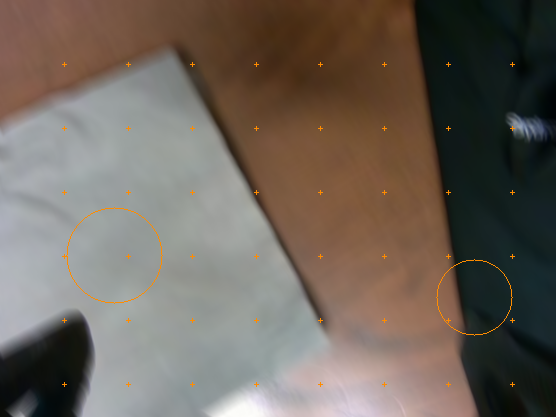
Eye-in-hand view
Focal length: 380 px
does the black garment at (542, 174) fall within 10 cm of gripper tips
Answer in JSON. {"result": false}
